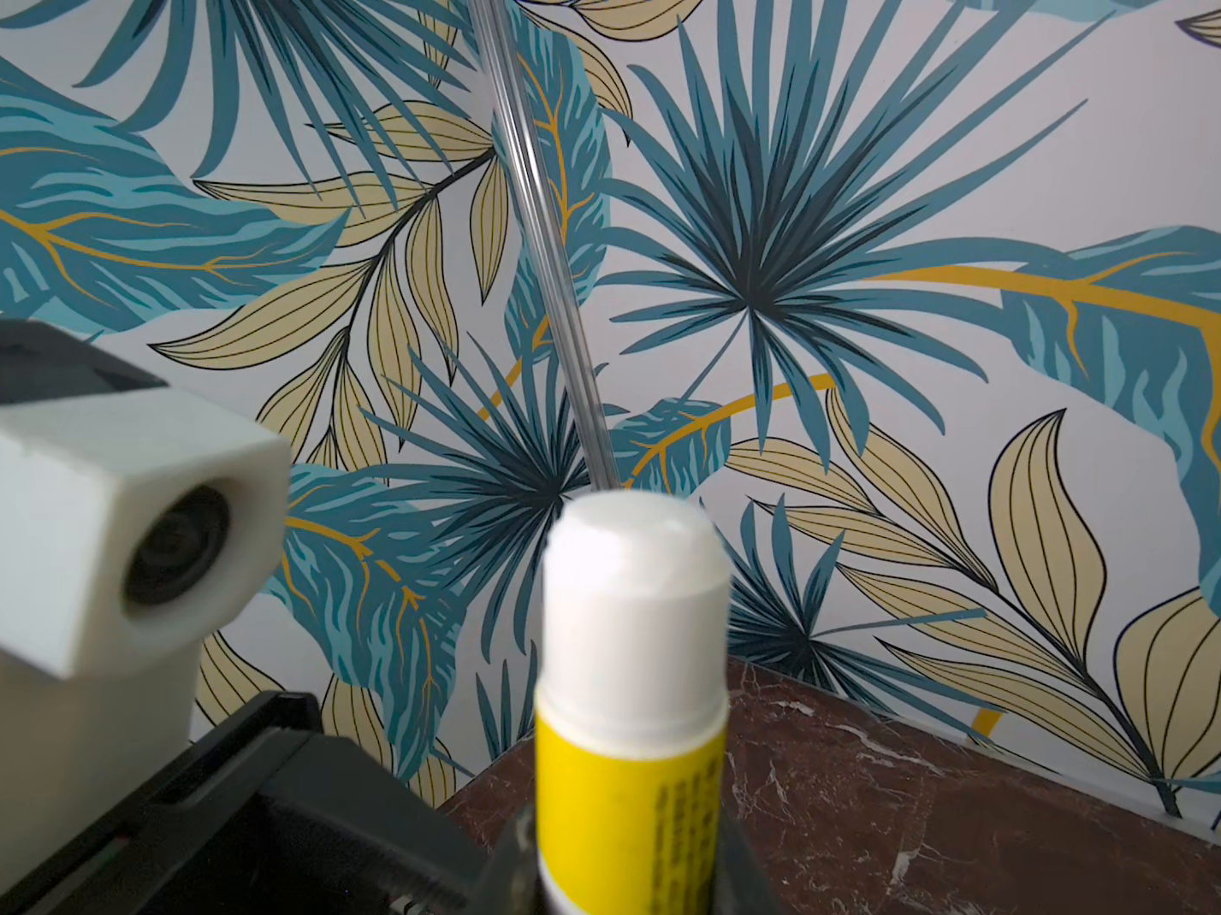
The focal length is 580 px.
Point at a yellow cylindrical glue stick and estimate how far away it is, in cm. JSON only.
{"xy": [635, 564], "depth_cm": 6.5}
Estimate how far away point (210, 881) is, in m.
0.102
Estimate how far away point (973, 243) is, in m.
0.474
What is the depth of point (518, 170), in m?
0.759
